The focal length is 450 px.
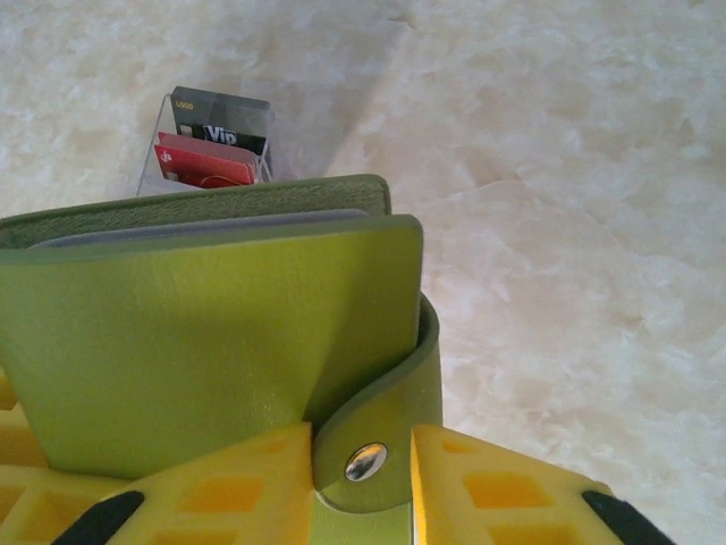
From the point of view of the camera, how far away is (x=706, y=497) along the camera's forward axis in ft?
0.864

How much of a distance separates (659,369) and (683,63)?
0.229 meters

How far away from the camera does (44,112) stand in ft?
1.534

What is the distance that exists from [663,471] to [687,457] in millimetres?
17

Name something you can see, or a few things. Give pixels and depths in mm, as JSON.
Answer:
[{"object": "credit cards", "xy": [210, 165], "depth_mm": 330}]

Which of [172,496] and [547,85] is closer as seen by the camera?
[172,496]

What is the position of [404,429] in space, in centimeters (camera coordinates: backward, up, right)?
(-9.3, -3.2, 0.9)

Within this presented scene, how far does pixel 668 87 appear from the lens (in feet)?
1.076

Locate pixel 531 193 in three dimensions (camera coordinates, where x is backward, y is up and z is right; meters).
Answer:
(-0.332, 0.062, 0.125)

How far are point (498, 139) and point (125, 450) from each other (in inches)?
13.15

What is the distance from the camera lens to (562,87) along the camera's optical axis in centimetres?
34.6

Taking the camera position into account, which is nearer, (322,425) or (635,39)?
(322,425)

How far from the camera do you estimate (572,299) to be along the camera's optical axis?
307mm

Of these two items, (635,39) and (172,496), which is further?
(635,39)

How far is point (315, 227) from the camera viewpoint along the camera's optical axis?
0.076 m

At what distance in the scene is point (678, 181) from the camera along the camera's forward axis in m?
0.310

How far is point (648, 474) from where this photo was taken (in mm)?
272

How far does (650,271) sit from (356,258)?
0.973 ft
